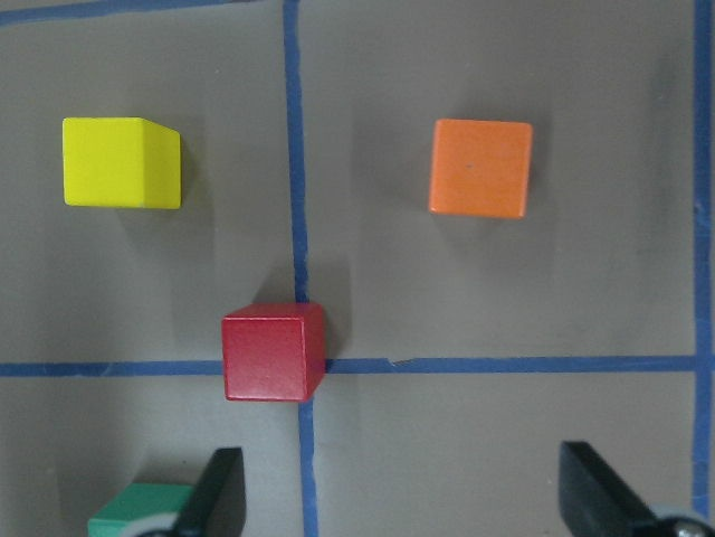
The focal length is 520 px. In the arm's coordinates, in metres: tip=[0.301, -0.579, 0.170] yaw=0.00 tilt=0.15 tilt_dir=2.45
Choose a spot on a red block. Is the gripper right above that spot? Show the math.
Red block: pixel (274, 341)
Where the gripper would land: (410, 353)
Offset right in the image ≈ -0.074 m
Offset up in the image ≈ 0.015 m
Image right, in the arm's axes = (cos(yaw), sin(yaw)) = (cos(0.00), sin(0.00)) = (1.000, 0.000)
Image up, in the arm's axes = (-sin(yaw), cos(yaw)) = (0.000, 1.000)
Move = offset right * image right + offset up * image up = -0.074 * (1.000, 0.000) + 0.015 * (0.000, 1.000) = (-0.074, 0.015) m
Goal = tip + move = (0.301, -0.579) + (-0.074, 0.015) = (0.227, -0.564) m
Distance to move = sqrt((-0.074)^2 + 0.015^2) = 0.076 m
Lined up (within 0.02 m)? 0.076 >= 0.02, so no
